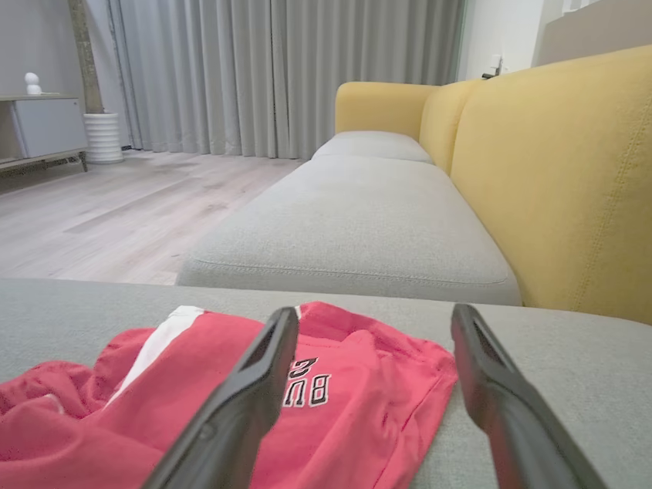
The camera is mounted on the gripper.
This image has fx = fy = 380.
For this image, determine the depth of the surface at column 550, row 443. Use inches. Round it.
2 inches from the camera.
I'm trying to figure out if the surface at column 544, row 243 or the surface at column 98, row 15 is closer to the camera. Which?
The closer one is the surface at column 544, row 243.
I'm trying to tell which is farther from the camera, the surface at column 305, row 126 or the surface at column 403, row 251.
The surface at column 305, row 126 is the more distant one.
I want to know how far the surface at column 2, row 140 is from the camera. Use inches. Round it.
94 inches or so.
